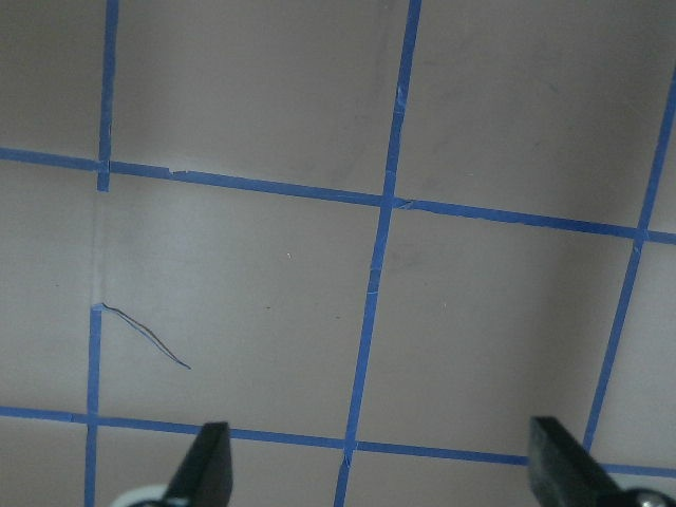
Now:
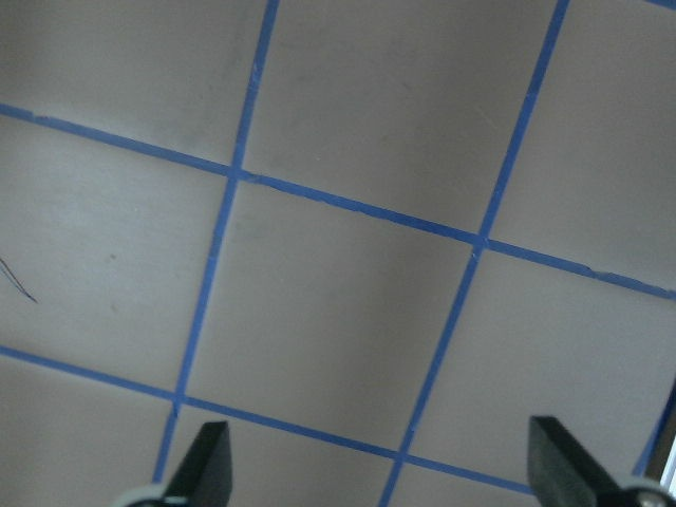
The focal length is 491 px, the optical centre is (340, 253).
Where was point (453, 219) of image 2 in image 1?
[612, 215]
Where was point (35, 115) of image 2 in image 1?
[172, 171]
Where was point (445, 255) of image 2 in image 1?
[607, 253]
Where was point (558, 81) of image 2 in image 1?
out of view
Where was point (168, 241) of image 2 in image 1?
[324, 282]
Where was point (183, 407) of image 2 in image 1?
[354, 453]
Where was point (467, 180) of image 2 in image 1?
[622, 174]
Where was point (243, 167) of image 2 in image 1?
[395, 194]
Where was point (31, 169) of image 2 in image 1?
[172, 229]
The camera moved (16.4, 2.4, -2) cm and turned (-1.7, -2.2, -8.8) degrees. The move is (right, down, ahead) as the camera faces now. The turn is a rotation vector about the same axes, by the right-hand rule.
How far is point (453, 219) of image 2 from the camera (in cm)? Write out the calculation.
Match in image 1: (612, 215)
Lens distortion: small
Without the rotation = (612, 215) rotated by (1.7, 2.2, 8.8) degrees = (641, 244)
Shift in x = 641 − 453 = 188 px
Pixels from centre = 641 − 340 = 301 px
Depth = (focal length × move right − pixels from centre × move ahead) / shift = (491 × 16.4 − 301 × (-2)) / 188 = (8052.4 − (-602)) / 188 = 8654.4 / 188 = 46.0 cm
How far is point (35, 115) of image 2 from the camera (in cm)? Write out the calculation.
Match in image 1: (172, 171)
Lens distortion: small
Without the rotation = (172, 171) rotated by (1.7, 2.2, 8.8) degrees = (207, 134)
Shift in x = 207 − 35 = 172 px
Pixels from centre = 207 − 340 = -133 px
Depth = (focal length × move right − pixels from centre × move ahead) / shift = (491 × 16.4 − (-133) × (-2)) / 172 = (8052.4 − 266) / 172 = 7786.4 / 172 = 45.3 cm
